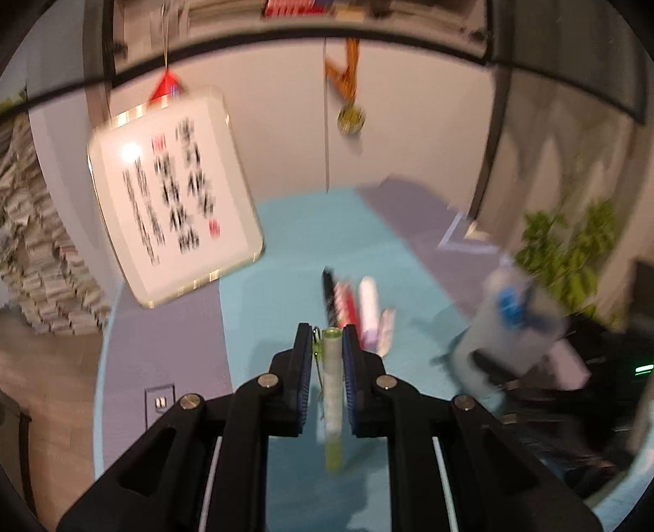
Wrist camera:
**Find the distance between pixel [484, 400] and the camera. No need to be exact. Don't use digits.**
One hundred eighty-one millimetres

**How far away from the viewer does pixel [508, 384] sit? No need to be exact. Don't use digits.**
One hundred twenty-eight millimetres

**Farther one, pixel [252, 98] or pixel [226, 312]?**
Pixel [252, 98]

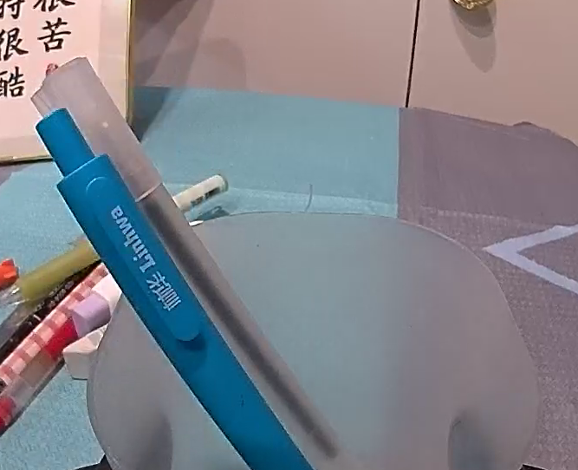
**Find the distance between pixel [367, 368] and the camera. No need to be exact. Don't use digits.**
One hundred twenty-five millimetres

**How far away from the viewer does pixel [366, 390] sit? No need to be exact. Don't use digits.**
One hundred twenty-seven millimetres

**Farther one, pixel [42, 187] or pixel [515, 72]?**
Pixel [515, 72]

